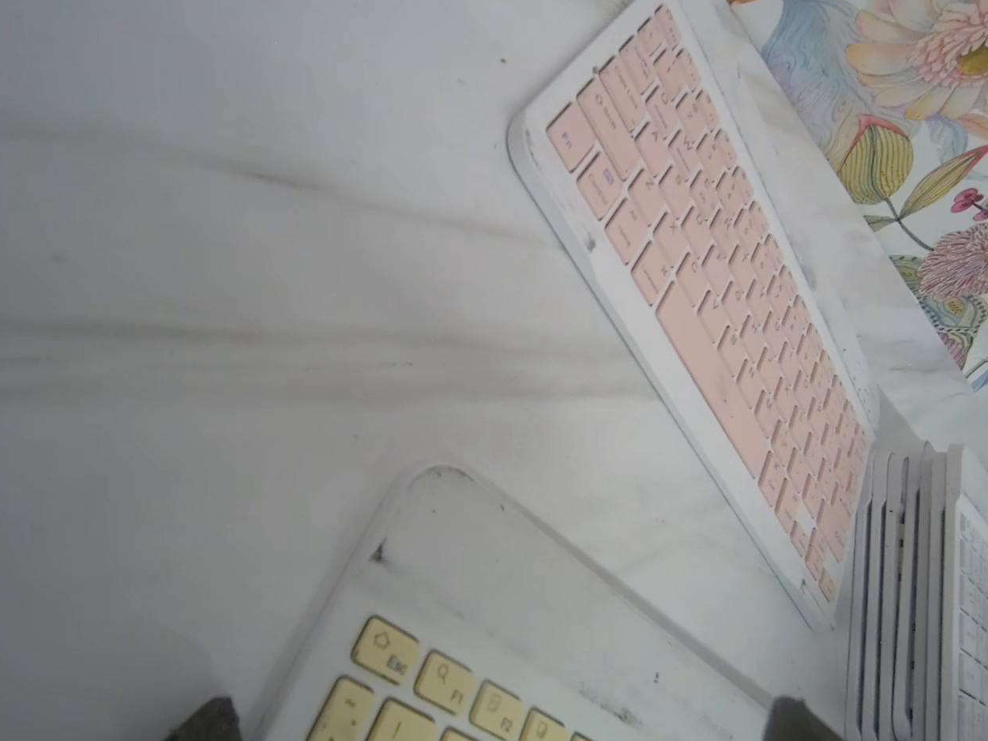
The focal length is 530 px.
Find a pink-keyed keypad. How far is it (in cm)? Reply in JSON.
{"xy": [648, 151], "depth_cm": 19.3}
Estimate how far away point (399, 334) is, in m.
0.126
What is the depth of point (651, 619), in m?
0.174
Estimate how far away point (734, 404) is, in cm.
21.5
